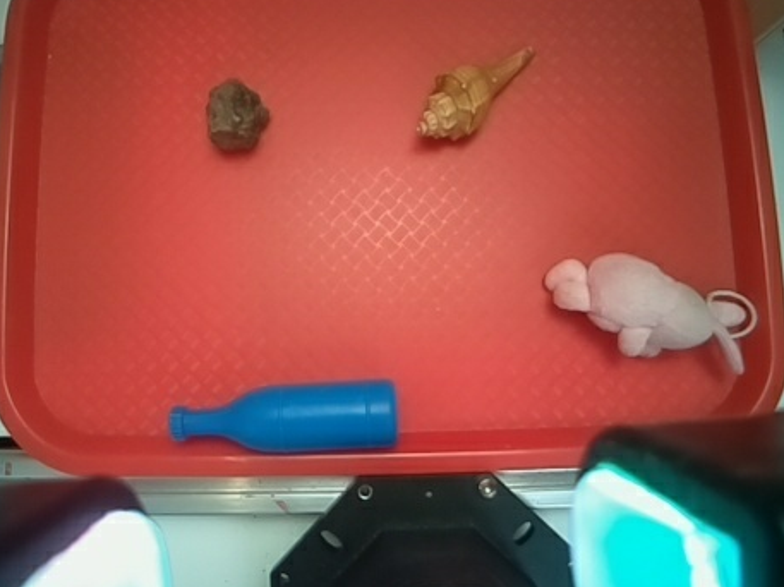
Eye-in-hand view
**Question:** Not the length, the width: how wide is the rock?
A: 0.054m
B: 0.092m
C: 0.031m
D: 0.018m
**Answer:** C

**Question:** The rock located at (239,114) and the red textured plastic tray located at (371,285): distance?
A: 0.110m
B: 0.055m
C: 0.013m
D: 0.027m
**Answer:** A

**Question:** Depth reading at the red textured plastic tray?
A: 0.490m
B: 0.295m
**Answer:** B

